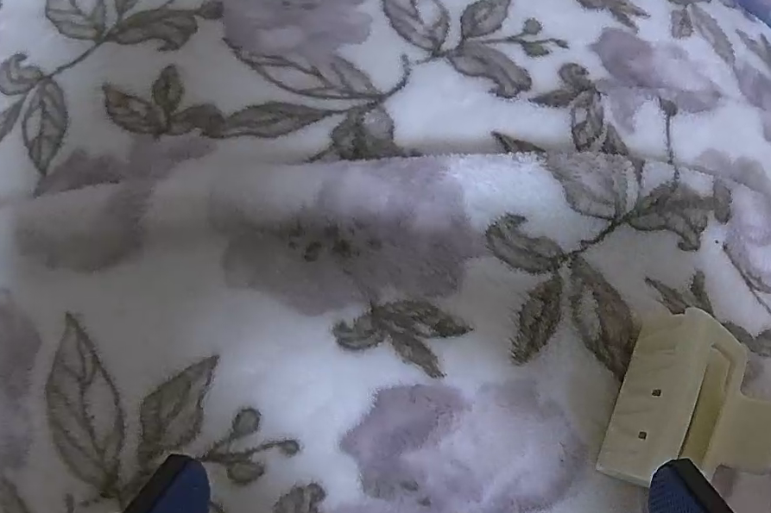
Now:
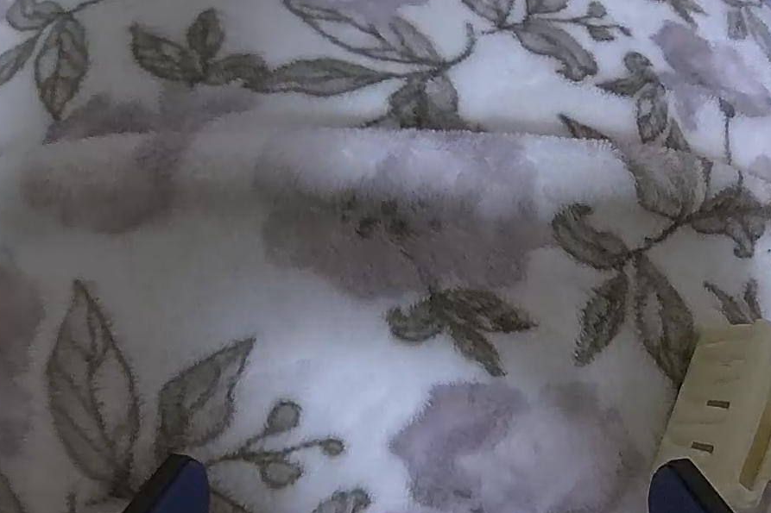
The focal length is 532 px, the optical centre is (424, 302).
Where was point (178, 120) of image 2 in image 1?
[144, 168]
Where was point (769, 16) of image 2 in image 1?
[719, 10]
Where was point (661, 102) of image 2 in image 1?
[597, 108]
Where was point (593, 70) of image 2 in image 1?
[527, 85]
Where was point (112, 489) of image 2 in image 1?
[102, 490]
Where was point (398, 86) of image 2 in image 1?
[338, 121]
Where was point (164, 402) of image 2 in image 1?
[144, 413]
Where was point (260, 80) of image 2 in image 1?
[215, 127]
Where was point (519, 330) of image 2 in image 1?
[456, 335]
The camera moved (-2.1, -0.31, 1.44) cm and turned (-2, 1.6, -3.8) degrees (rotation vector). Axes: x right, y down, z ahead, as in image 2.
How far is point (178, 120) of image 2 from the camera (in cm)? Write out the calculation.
Same point in image 1: (144, 168)
Lens distortion: too large to triangulate
Depth ≈ 13.1 cm
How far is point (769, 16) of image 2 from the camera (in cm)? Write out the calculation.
Same point in image 1: (719, 10)
Lens distortion: too large to triangulate
Depth ≈ 21.4 cm
